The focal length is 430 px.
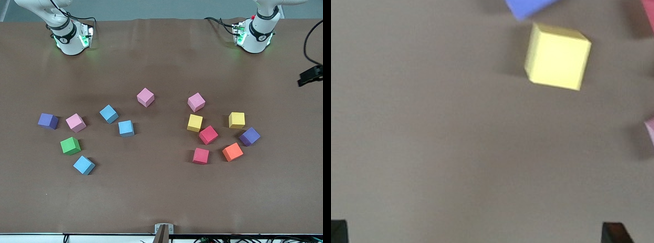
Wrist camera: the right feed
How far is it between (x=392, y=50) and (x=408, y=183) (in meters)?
0.202

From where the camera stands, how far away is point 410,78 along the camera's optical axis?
0.582 meters

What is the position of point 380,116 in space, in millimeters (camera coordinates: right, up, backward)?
(-156, 9, -603)

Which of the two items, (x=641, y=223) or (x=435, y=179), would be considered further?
(x=641, y=223)

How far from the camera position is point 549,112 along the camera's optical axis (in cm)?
60.7

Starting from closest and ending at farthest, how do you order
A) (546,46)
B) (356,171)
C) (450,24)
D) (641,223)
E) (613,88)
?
(546,46) → (450,24) → (613,88) → (356,171) → (641,223)

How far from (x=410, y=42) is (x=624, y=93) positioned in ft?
0.998

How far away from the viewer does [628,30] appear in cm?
56.3

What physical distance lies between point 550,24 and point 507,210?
0.954 ft

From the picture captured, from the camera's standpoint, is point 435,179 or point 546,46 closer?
point 546,46

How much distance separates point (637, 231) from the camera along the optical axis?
0.692m

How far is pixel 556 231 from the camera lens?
2.253ft

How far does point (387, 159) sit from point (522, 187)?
203mm

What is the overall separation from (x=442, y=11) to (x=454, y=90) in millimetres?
109

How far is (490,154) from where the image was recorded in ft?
2.070

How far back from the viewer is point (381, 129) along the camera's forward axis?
61.1cm

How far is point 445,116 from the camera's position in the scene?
1.986 ft

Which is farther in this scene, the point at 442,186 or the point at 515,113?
the point at 442,186

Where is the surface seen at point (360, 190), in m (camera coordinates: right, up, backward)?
(-0.195, -0.100, -0.649)

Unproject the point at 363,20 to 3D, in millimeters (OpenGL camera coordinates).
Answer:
(-167, 131, -550)

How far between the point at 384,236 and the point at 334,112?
0.701 ft

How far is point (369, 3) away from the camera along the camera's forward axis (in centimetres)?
54.1

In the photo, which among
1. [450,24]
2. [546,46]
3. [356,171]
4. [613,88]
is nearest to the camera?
[546,46]
